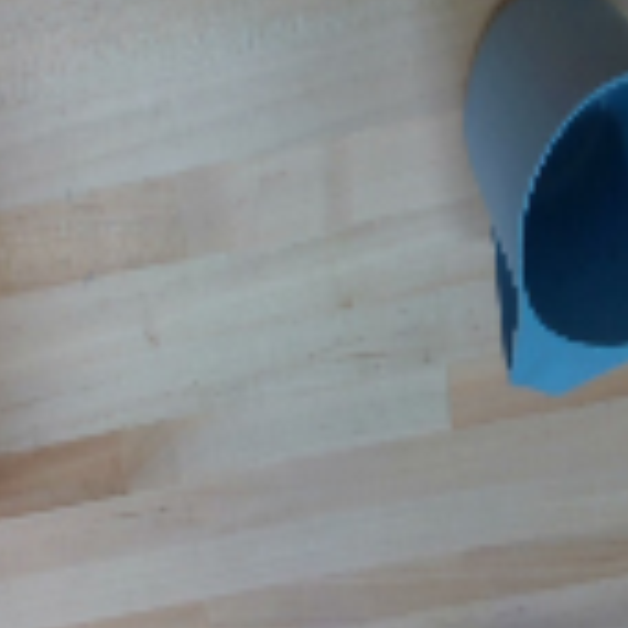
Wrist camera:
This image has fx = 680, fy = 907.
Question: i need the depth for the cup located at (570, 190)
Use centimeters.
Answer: 33.4

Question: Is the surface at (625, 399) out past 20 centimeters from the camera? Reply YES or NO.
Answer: YES

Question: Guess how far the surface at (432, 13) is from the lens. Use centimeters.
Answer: 30.7

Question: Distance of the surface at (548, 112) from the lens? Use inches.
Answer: 9.9

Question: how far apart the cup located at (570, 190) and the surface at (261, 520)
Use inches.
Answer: 8.7

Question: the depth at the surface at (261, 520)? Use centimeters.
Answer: 40.9

